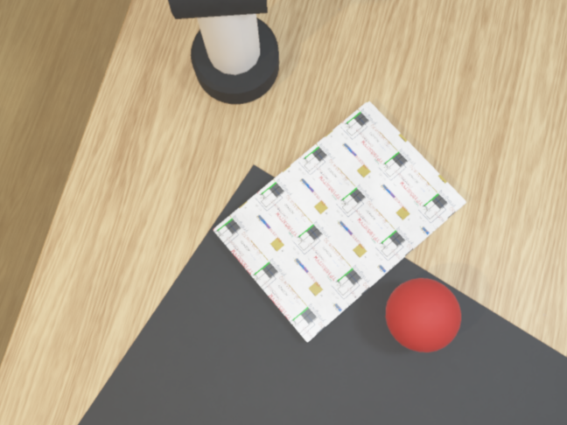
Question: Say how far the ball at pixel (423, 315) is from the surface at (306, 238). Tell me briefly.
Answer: It's about 13.0 cm.

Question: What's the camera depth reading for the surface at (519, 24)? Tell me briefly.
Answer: The surface at (519, 24) sits about 59.4 cm away.

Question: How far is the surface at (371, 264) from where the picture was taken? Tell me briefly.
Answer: Its depth is about 53.2 cm.

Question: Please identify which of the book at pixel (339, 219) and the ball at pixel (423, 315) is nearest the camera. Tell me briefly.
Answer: It's the ball.

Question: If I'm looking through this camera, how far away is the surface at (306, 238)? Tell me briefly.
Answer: About 53.8 cm from the camera.

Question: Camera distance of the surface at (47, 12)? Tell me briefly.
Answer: About 74.4 cm.

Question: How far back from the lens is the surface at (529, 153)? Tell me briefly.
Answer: Roughly 56.5 cm from the viewpoint.

